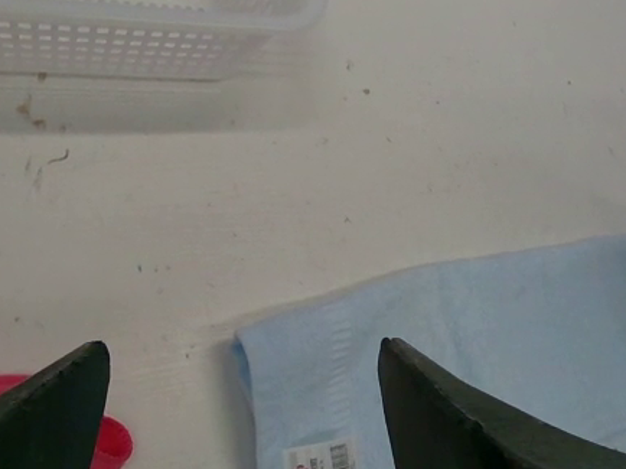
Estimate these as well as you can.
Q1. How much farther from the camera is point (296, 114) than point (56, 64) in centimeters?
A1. approximately 9.0 centimeters

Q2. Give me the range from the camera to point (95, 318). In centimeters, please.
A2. approximately 32.9 centimeters

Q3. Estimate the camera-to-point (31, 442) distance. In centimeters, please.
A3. approximately 9.3 centimeters

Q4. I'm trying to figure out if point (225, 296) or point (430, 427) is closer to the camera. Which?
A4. point (430, 427)

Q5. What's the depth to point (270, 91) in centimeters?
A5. approximately 44.5 centimeters

